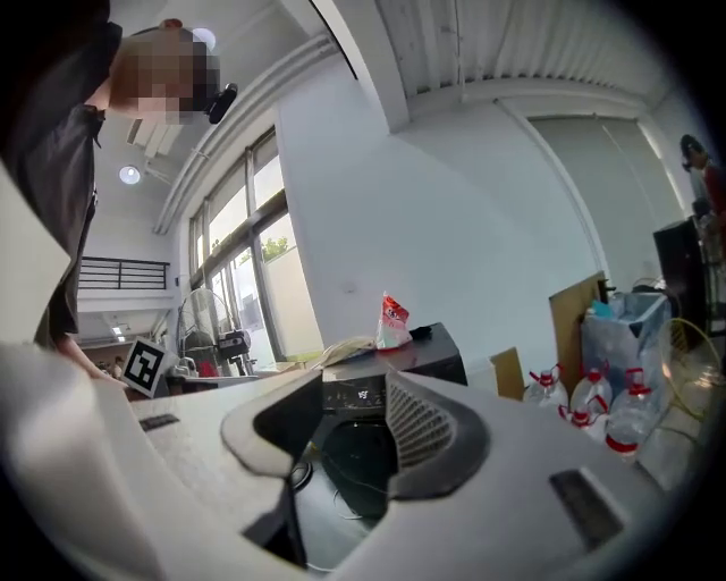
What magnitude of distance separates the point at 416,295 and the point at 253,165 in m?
3.367

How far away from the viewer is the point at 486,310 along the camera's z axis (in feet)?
3.120

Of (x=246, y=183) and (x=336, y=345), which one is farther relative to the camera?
(x=246, y=183)

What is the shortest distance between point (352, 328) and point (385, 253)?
0.614 metres

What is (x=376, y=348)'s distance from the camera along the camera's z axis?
27.70 inches

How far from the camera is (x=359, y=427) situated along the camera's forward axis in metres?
0.446

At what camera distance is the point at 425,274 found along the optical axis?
1098 mm

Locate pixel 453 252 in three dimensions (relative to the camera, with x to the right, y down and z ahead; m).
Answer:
(0.649, -0.247, 1.027)

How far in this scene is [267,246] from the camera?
211.5cm

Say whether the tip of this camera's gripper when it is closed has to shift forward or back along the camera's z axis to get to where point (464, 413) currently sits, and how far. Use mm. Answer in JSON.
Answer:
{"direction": "back", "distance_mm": 59}

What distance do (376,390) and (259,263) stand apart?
7.339 feet

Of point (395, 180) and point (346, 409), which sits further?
point (395, 180)

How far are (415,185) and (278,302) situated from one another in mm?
1911

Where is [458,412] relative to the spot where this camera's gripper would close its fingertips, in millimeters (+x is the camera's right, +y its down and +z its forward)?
(45, -8, -57)

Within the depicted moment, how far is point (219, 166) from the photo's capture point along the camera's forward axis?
7.749ft

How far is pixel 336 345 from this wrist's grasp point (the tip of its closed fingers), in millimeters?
683

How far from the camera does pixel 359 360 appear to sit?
0.643 m

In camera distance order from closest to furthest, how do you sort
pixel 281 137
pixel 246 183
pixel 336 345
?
pixel 336 345, pixel 281 137, pixel 246 183

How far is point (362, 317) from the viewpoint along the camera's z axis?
126.5cm

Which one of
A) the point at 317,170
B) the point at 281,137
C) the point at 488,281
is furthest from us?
the point at 281,137

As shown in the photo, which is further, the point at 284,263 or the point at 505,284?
the point at 284,263

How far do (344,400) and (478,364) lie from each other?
88.8 centimetres

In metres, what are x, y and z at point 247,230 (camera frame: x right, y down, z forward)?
(-1.512, -0.833, 2.118)

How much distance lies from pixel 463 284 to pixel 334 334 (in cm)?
102.3

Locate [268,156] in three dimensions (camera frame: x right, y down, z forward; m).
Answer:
(-1.430, -2.210, 2.217)

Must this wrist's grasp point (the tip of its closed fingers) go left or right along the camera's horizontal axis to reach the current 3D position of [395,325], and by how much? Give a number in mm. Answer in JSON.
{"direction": "right", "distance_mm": 177}

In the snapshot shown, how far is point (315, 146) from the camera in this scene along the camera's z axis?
4.677 ft
